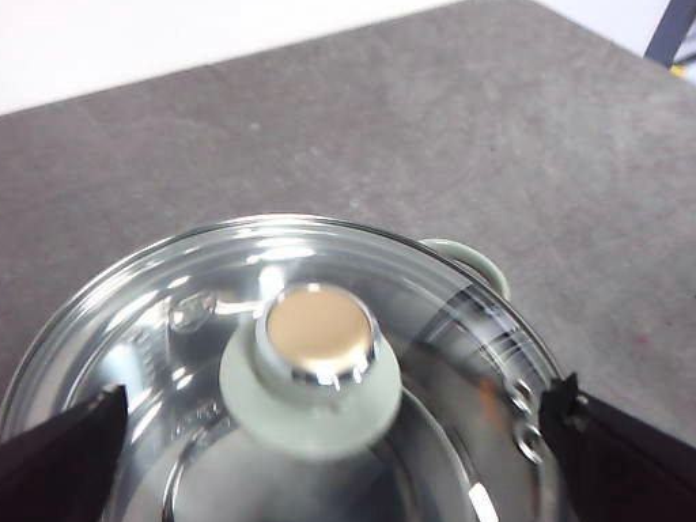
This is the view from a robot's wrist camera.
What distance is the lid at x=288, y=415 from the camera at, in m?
Roughly 0.228 m.
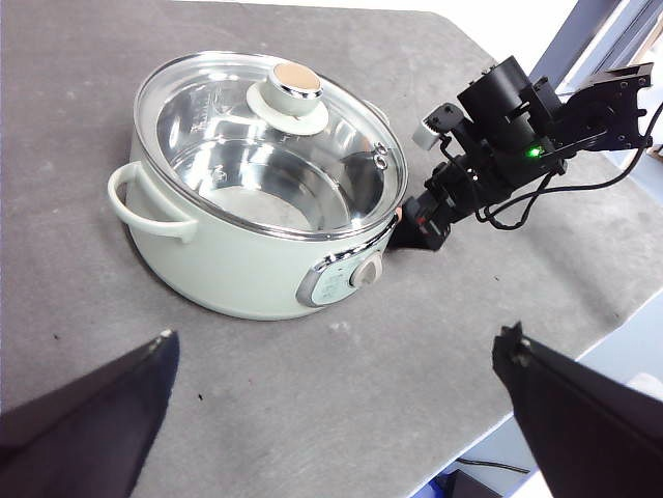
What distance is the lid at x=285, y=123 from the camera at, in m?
Roughly 0.372 m.
